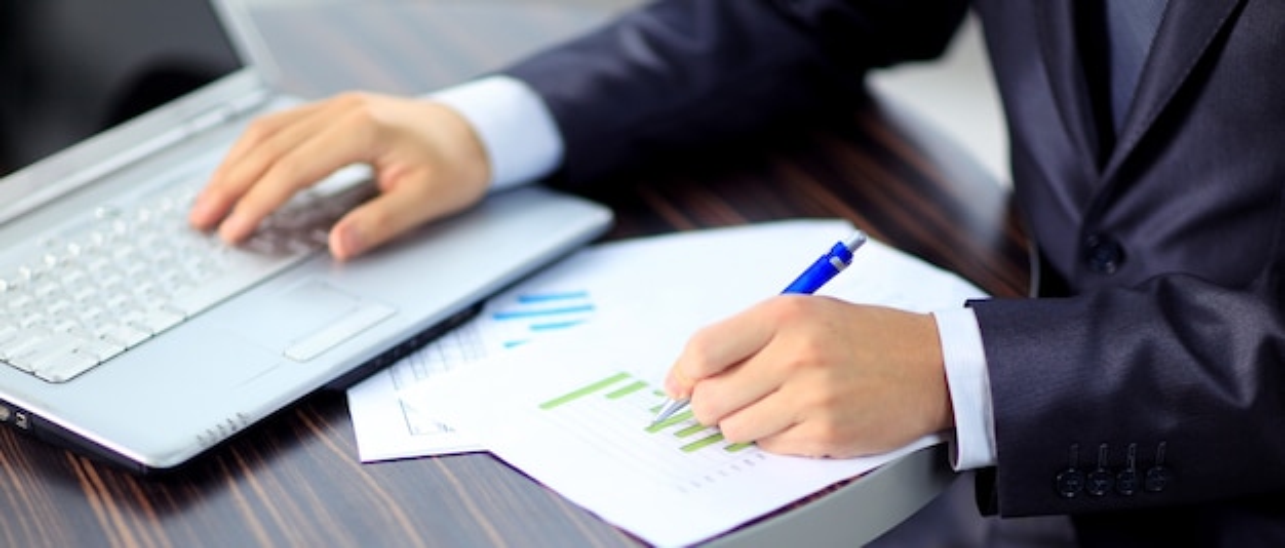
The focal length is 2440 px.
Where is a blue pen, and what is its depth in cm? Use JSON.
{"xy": [797, 286], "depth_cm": 116.3}
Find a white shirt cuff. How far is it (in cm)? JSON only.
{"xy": [967, 388], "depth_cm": 111.6}
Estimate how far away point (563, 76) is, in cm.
138.6
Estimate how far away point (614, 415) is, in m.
1.13
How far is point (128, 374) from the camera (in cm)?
113.2
